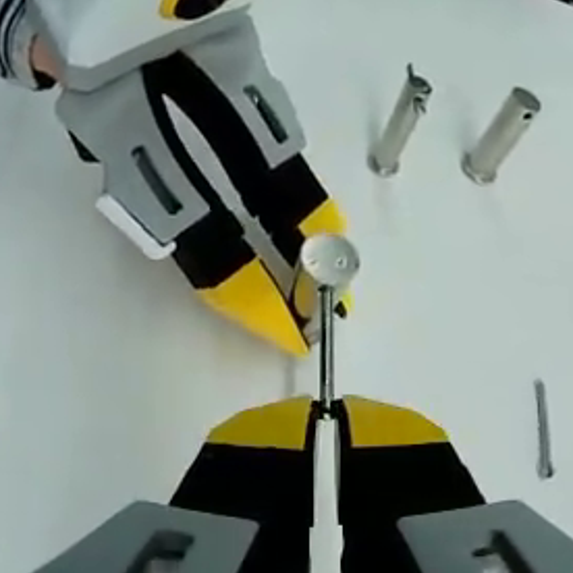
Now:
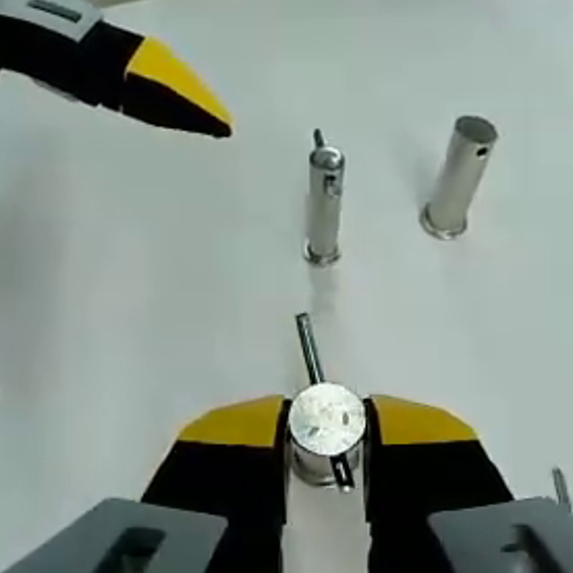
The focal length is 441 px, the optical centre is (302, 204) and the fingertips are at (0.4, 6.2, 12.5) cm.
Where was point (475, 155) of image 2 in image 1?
[521, 118]
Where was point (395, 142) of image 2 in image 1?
[449, 98]
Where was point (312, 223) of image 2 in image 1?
[386, 133]
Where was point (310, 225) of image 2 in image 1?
[384, 135]
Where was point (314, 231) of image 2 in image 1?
[384, 143]
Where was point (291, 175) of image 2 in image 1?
[364, 100]
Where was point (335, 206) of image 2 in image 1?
[410, 126]
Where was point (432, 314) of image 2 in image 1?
[461, 236]
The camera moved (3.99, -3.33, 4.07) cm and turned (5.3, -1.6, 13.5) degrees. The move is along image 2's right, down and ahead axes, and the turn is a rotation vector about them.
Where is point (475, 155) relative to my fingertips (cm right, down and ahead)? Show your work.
In image 1: (521, 118)
Lens distortion: too large to triangulate
Depth by eye: about 17.6 cm
Right of the camera: about 7.3 cm
Down from the camera: about -2.1 cm
From the fingertips = (right, down, depth) - fingertips = (7.3, -2.1, 17.6) - (0.4, 6.2, 12.5) = (6.9, -8.3, 5.1) cm
If I closed now, would that point be between the fingertips? no
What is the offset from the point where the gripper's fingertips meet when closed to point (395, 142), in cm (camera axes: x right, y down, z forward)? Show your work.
In image 1: (449, 98)
Lens distortion: too large to triangulate
Depth by eye: about 26.4 cm
Right of the camera: about 5.7 cm
Down from the camera: about -3.8 cm
From the fingertips = (right, down, depth) - fingertips = (5.7, -3.8, 26.4) - (0.4, 6.2, 12.5) = (5.3, -10.0, 13.9) cm
If I closed now, would that point be between the fingertips? no
